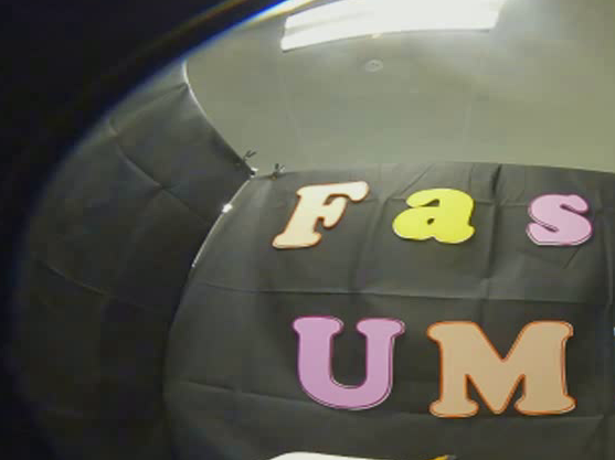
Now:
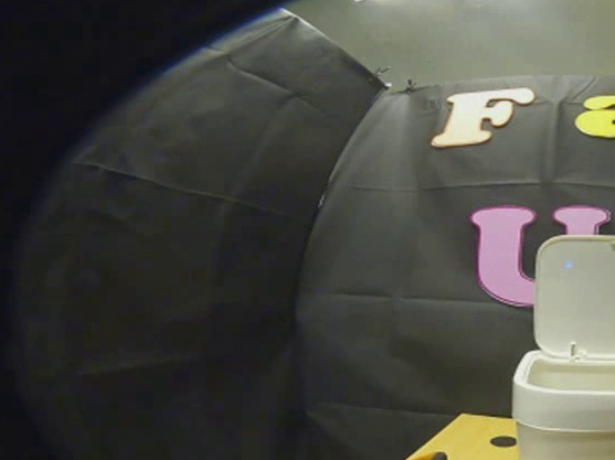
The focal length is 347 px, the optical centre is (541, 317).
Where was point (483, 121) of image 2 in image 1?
[317, 221]
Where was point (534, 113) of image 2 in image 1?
[361, 212]
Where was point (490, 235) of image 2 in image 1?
[307, 342]
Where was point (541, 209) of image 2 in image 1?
[347, 319]
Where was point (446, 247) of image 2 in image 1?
[276, 349]
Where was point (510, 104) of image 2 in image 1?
[345, 200]
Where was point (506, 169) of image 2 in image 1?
[323, 277]
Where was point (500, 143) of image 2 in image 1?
[325, 247]
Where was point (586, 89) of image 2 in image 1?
[417, 181]
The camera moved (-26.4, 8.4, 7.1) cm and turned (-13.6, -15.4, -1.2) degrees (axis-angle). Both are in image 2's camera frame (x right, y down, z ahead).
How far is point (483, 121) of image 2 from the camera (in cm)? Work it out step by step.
In image 1: (317, 221)
Lens distortion: too large to triangulate
Depth ≈ 82.1 cm
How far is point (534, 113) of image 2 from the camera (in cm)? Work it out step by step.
In image 1: (361, 212)
Lens distortion: too large to triangulate
Depth ≈ 80.7 cm
